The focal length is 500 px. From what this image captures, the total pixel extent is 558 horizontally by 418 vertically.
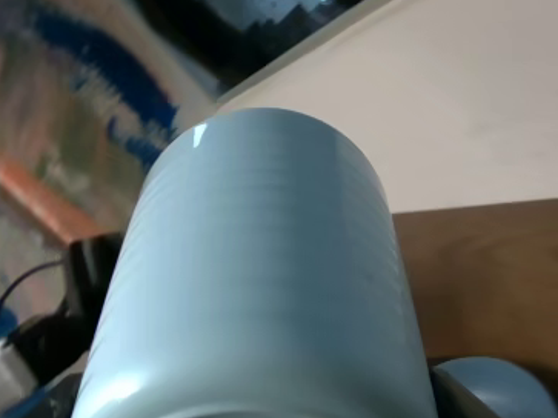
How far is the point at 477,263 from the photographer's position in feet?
2.414

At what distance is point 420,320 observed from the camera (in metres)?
0.728

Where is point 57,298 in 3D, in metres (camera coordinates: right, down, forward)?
(-0.467, 0.190, 1.026)

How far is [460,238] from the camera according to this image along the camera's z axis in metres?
0.807

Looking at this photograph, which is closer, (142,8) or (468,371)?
(468,371)

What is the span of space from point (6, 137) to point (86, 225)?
238mm

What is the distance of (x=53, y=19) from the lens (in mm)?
1058

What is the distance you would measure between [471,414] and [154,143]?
1142 mm

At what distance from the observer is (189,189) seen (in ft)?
0.326

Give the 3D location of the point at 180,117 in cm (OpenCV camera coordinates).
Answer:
(-23.6, -21.7, 119.2)

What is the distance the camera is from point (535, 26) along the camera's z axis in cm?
56.7

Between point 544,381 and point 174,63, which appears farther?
point 174,63

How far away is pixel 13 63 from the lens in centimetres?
101.7

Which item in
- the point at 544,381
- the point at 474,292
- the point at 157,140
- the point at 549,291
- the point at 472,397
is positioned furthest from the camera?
the point at 157,140

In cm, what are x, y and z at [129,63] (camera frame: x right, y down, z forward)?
(-34.1, -33.0, 113.6)

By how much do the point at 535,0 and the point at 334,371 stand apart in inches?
23.58

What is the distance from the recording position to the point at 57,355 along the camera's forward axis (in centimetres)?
47.7

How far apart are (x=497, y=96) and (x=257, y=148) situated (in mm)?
641

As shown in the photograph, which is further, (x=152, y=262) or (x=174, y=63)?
(x=174, y=63)

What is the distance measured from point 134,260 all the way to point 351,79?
76.0cm

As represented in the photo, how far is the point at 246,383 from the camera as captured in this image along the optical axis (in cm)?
6.6

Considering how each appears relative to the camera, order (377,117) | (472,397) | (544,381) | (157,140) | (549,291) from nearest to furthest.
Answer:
(472,397) → (544,381) → (549,291) → (377,117) → (157,140)

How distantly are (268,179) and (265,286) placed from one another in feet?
0.091
